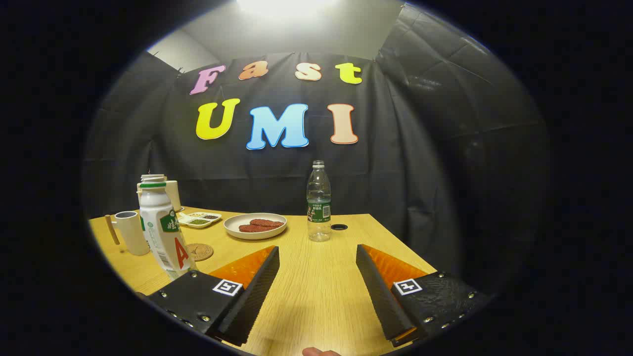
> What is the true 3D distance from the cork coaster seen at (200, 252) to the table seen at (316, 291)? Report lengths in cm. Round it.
Around 27 cm
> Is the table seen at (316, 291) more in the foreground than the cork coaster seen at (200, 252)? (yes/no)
Yes
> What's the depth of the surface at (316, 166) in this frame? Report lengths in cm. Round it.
Around 39 cm
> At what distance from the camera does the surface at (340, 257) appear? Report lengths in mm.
Around 287 mm
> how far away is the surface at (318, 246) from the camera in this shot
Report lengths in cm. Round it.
Around 34 cm
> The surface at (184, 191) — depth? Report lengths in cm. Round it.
Around 71 cm
